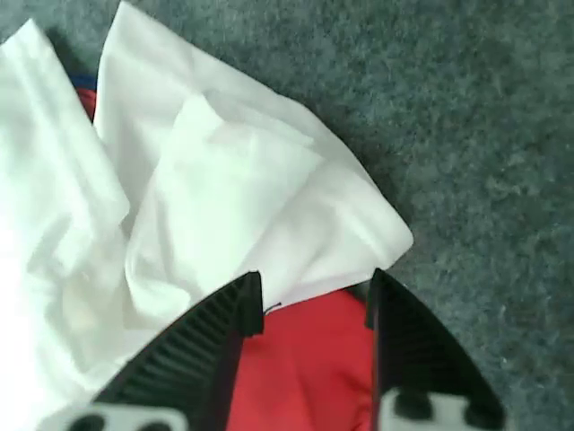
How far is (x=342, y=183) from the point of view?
159mm

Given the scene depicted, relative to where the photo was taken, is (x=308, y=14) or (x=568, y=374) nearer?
(x=308, y=14)

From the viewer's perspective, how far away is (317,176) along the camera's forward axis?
14.9cm

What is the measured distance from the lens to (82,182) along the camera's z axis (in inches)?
5.68

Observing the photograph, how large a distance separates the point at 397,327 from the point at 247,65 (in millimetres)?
130

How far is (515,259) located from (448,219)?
3.7 centimetres

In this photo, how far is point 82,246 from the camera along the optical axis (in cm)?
14.3

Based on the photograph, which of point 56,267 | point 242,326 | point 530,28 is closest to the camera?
point 242,326

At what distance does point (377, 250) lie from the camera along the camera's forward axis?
0.558 feet

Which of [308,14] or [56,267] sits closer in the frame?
[56,267]

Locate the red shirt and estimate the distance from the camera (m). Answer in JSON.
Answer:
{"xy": [305, 368], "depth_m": 0.190}

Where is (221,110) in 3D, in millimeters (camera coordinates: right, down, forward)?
(-22, -37, 144)

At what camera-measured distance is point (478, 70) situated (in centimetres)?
17.1

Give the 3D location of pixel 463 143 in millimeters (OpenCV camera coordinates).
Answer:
(78, -32, 179)

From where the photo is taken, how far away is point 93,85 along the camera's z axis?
18.2 centimetres

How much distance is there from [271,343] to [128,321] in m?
0.064

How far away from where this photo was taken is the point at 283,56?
0.177 metres

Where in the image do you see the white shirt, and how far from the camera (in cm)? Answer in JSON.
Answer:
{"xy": [225, 180], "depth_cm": 14.6}

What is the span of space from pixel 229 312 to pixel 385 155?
109 mm
